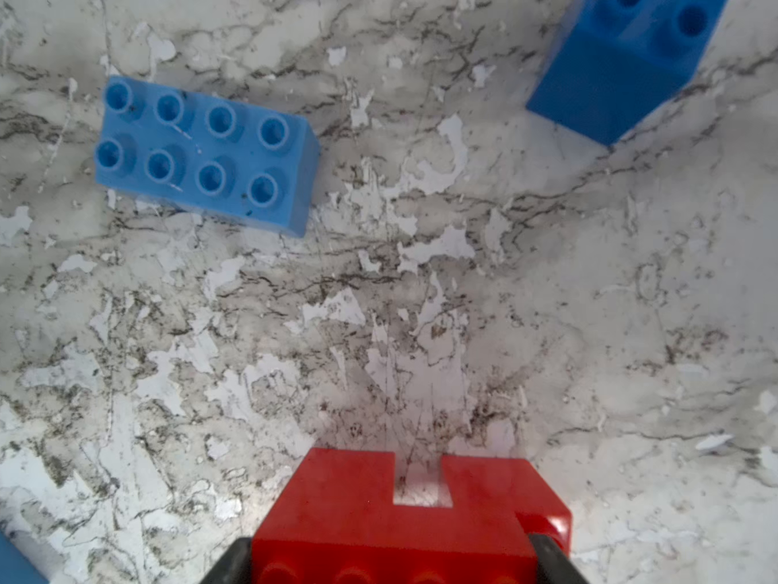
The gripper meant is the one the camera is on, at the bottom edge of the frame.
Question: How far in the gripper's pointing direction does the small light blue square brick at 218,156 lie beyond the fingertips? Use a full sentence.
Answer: In the pointing direction, the distance still to close between the jaws and the small light blue square brick at 218,156 is 2.7in.

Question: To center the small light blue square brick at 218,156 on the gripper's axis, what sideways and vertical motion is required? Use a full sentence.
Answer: Aligning the claw with the small light blue square brick at 218,156 in the gripper's frame takes 2.0in to the left and 3.3in up.

